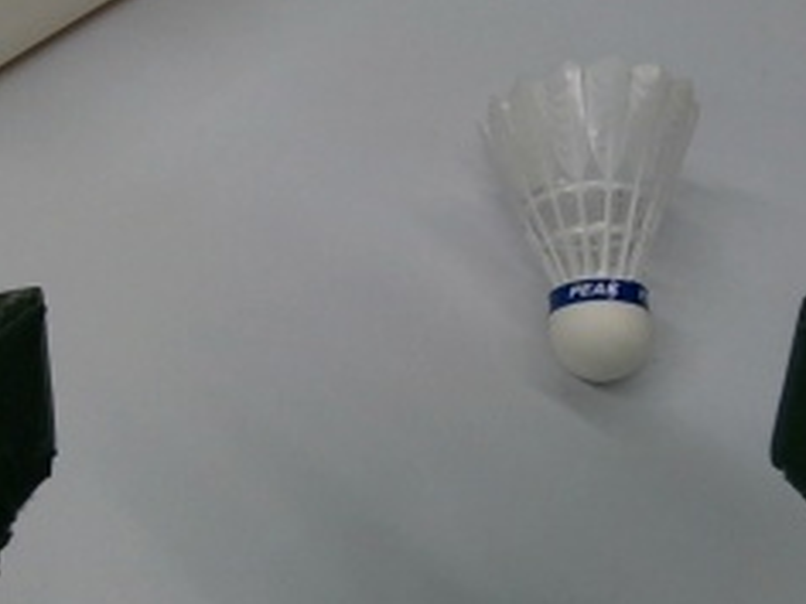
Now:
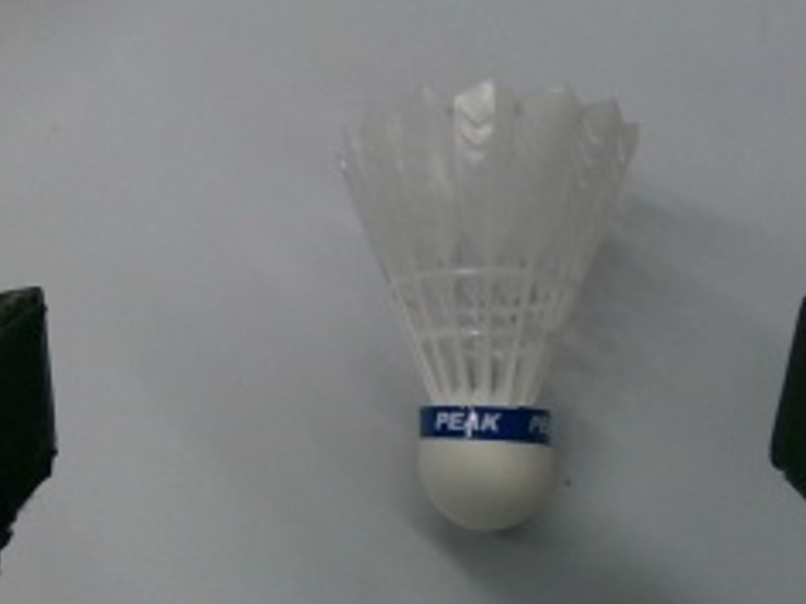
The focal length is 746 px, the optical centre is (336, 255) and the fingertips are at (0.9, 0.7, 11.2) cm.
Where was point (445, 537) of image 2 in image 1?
[563, 396]
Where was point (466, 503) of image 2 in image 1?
[588, 354]
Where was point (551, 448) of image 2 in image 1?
[651, 320]
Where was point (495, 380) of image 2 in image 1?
[612, 262]
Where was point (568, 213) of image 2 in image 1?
[662, 150]
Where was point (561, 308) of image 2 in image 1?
[655, 222]
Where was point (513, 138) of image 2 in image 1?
[627, 93]
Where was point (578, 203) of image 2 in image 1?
[668, 144]
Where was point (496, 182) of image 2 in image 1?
[616, 122]
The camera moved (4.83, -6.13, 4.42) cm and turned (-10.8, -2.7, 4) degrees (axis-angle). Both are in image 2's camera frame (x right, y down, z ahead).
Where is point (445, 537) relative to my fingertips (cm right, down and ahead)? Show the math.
In image 1: (563, 396)
Lens distortion: small
With the camera's turn undone = (563, 396) rotated by (10.8, 2.7, -4) degrees = (603, 238)
Shift in y = 238 − 537 = -299 px
Pixels from centre = 238 − 255 = -17 px
Depth = (focal length × move down − pixels from centre × move ahead) ÷ shift = (746 × (-6.13) − (-17) × 4.42) ÷ (-299) = (-4572.98 − (-75.14)) ÷ (-299) = -4497.84 ÷ (-299) = 15.0 cm
Right of the camera = (x − centre x) × depth ÷ focal length = (445 − 336) × 15.0 ÷ 746 = 2.2 cm
Down from the camera = (y − centre y) × depth ÷ focal length = (537 − 255) × 15.0 ÷ 746 = 5.7 cm
Offset = (right, down, depth) − fingertips = (2.2, 5.7, 15.0) − (0.9, 0.7, 11.2) = (1.3, 5.0, 3.8) cm
If I closed now, would that point be between the fingertips? no
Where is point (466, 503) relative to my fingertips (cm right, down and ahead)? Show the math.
In image 1: (588, 354)
Lens distortion: small
With the camera's turn undone = (588, 354) rotated by (10.8, 2.7, -4) degrees = (628, 194)
Shift in y = 194 − 503 = -309 px
Pixels from centre = 194 − 255 = -61 px
Depth = (focal length × move down − pixels from centre × move ahead) ÷ shift = (746 × (-6.13) − (-61) × 4.42) ÷ (-309) = (-4572.98 − (-269.62)) ÷ (-309) = -4303.36 ÷ (-309) = 13.9 cm
Right of the camera = (x − centre x) × depth ÷ focal length = (466 − 336) × 13.9 ÷ 746 = 2.4 cm
Down from the camera = (y − centre y) × depth ÷ focal length = (503 − 255) × 13.9 ÷ 746 = 4.6 cm
Offset = (right, down, depth) − fingertips = (2.4, 4.6, 13.9) − (0.9, 0.7, 11.2) = (1.5, 3.9, 2.7) cm
If I closed now, would that point be between the fingertips? no
